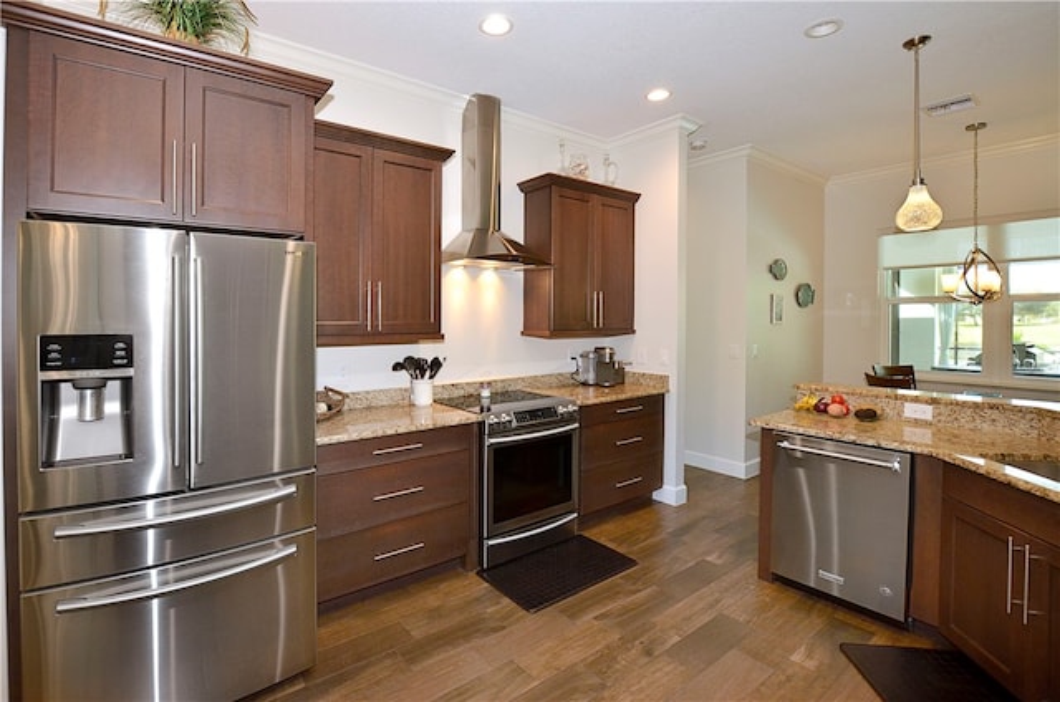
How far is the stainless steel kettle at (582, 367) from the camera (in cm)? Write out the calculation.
Endpoints: (585, 350), (585, 385)
Actual size: about 28.1 cm
Apparent size = 385 - 350 = 35 px
Focal length: about 540 px
Distance from the camera = focal length * actual size / apparent size = 540 * 28.1 / 35 = 433.5 cm
